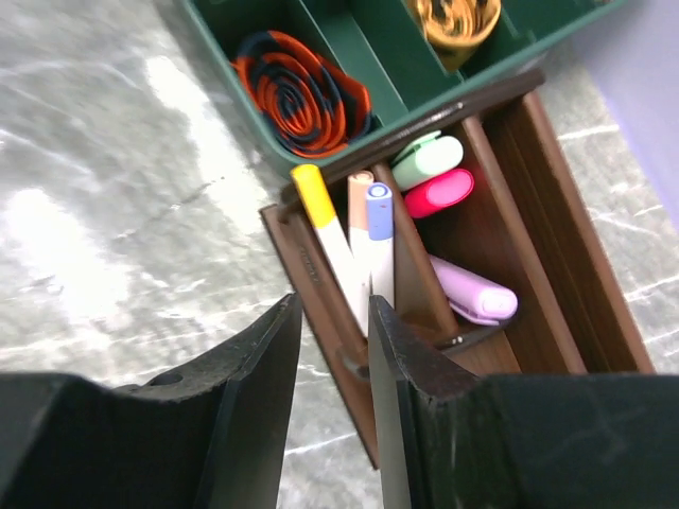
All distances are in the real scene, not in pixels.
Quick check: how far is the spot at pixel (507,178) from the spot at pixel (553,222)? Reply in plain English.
Close to 3.1 cm.
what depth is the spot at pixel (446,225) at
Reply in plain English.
Somewhere near 22.9 cm.
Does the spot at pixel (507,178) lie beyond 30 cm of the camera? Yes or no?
No.
